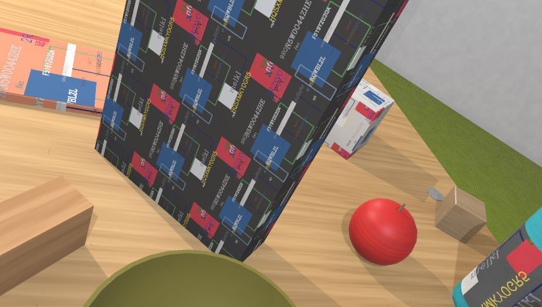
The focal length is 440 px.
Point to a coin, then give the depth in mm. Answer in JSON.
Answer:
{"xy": [434, 194], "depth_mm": 610}

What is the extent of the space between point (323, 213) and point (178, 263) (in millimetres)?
216

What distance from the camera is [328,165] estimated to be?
0.560 metres

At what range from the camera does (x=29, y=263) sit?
291 millimetres

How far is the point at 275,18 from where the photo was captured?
275 millimetres

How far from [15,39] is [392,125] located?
0.551 metres

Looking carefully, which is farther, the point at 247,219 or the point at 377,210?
the point at 377,210

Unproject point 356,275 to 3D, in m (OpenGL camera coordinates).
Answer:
(0.085, -0.120, -0.431)

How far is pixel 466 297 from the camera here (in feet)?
1.450

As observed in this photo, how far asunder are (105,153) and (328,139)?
295 mm

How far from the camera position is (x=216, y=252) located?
0.378 metres

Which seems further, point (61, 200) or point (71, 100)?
point (71, 100)

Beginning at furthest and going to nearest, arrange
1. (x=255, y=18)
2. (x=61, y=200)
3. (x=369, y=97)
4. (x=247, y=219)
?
(x=369, y=97)
(x=247, y=219)
(x=61, y=200)
(x=255, y=18)

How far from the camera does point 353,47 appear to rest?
10.05 inches

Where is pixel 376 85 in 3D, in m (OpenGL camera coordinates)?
(0.202, 0.131, -0.843)

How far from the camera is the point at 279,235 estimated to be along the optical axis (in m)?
0.430

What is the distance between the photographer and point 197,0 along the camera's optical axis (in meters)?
0.301

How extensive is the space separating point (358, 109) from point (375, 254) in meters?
0.203

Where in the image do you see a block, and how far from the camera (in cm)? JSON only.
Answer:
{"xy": [460, 215], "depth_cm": 53.1}
